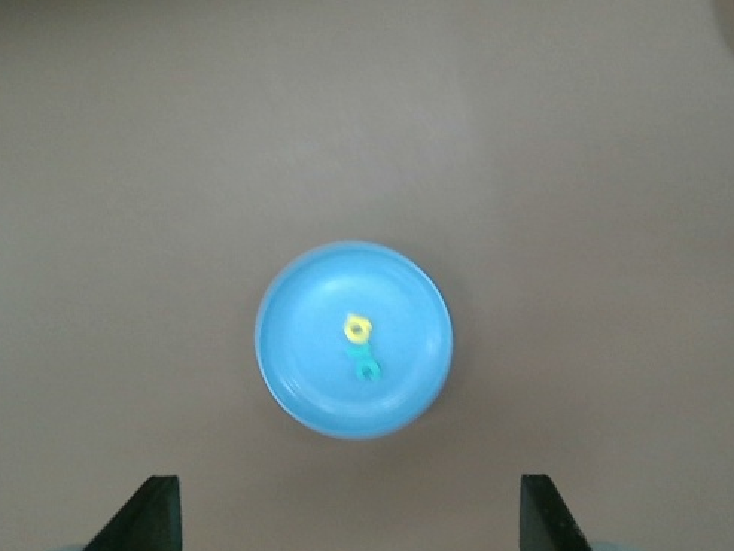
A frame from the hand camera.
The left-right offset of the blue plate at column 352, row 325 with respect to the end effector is 3 cm to the left.
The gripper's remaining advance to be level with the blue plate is 43 cm.
